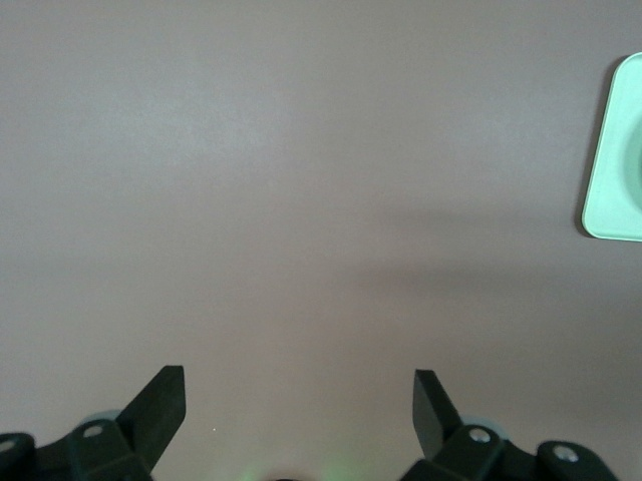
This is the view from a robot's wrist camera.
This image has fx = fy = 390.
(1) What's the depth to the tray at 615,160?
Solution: The tray at 615,160 sits about 0.574 metres away.
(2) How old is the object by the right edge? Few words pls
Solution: Can't tell from the photo.
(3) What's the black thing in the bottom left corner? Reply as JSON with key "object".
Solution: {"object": "gripper finger"}
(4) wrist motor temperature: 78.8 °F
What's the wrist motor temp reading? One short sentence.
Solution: The wrist motor temperature reads 78.8 °F.
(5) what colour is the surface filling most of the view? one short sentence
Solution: The surface is a brownish grey.
